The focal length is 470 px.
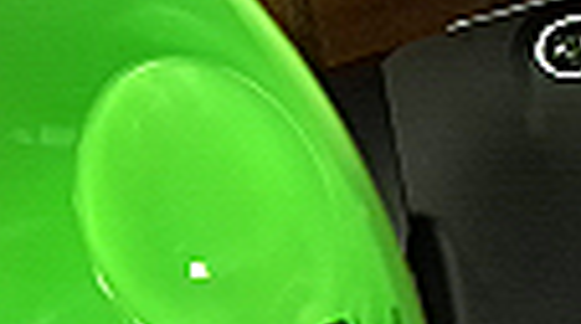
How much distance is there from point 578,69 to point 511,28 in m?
0.07

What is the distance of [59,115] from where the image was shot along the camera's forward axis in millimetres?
177

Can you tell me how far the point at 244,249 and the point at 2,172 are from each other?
9.6 cm

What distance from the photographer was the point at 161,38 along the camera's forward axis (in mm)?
145

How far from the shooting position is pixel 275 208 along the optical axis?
15.2cm

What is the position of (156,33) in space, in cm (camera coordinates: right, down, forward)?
(-4.2, -4.0, 14.3)

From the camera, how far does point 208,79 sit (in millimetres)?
153

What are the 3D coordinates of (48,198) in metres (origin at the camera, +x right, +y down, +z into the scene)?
(-0.095, 0.014, 0.181)

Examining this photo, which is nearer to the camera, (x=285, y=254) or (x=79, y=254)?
(x=285, y=254)

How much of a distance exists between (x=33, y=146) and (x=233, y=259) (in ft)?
0.30

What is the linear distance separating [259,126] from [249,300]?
6.1 centimetres

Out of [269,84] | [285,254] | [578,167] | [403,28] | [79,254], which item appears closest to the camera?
[269,84]

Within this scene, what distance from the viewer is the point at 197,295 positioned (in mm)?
171

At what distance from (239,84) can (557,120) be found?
1.281 feet

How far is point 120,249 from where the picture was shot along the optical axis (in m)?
0.18

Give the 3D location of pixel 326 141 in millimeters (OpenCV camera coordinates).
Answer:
(7, -4, 88)

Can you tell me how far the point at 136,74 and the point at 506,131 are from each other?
396 millimetres

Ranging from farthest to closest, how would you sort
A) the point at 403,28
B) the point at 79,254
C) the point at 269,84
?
the point at 403,28 > the point at 79,254 > the point at 269,84

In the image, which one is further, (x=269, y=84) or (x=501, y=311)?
(x=501, y=311)

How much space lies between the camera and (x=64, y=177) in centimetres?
18.3

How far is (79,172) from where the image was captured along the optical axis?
181mm

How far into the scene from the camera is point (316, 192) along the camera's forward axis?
0.14 meters

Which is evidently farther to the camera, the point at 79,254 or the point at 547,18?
the point at 547,18
